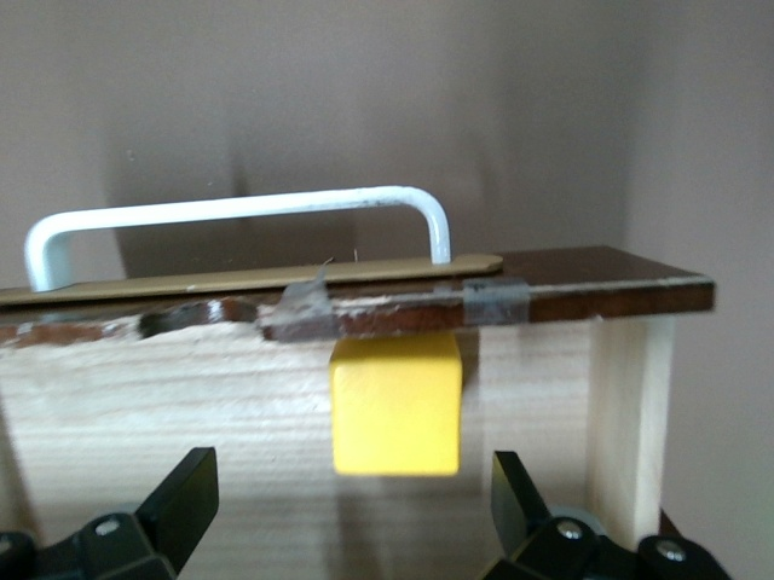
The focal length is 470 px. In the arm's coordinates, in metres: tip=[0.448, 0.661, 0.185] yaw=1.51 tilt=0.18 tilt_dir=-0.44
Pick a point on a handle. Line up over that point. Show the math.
Handle: pixel (46, 254)
Spot straight below the gripper: (366, 424)
Gap right in the picture ≈ -0.128 m
Gap up in the picture ≈ 0.066 m
Picture right, in the arm's axes = (cos(yaw), sin(yaw)) = (cos(1.51), sin(1.51)) = (0.061, 0.998)
Picture up, in the arm's axes = (-sin(yaw), cos(yaw)) = (-0.998, 0.061)
Move = gap right * picture right + gap up * picture up = -0.128 * (0.061, 0.998) + 0.066 * (-0.998, 0.061) = (-0.074, -0.124) m
Target = tip + move = (0.448, 0.661) + (-0.074, -0.124) = (0.374, 0.537) m
Distance to move = sqrt((-0.074)^2 + (-0.124)^2) = 0.144 m
Lined up before moving (within 0.02 m)? 0.144 >= 0.02, so no
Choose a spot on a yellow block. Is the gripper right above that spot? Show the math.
Yellow block: pixel (396, 387)
Spot straight below the gripper: (366, 424)
Gap right in the picture ≈ 0.012 m
Gap up in the picture ≈ 0.016 m
Picture right, in the arm's axes = (cos(yaw), sin(yaw)) = (cos(1.51), sin(1.51)) = (0.061, 0.998)
Picture up, in the arm's axes = (-sin(yaw), cos(yaw)) = (-0.998, 0.061)
Move = gap right * picture right + gap up * picture up = 0.012 * (0.061, 0.998) + 0.016 * (-0.998, 0.061) = (-0.015, 0.013) m
Target = tip + move = (0.448, 0.661) + (-0.015, 0.013) = (0.433, 0.674) m
Distance to move = sqrt((-0.015)^2 + 0.013^2) = 0.01985 m
Lined up (within 0.02 m)? 0.01985 < 0.02, so yes
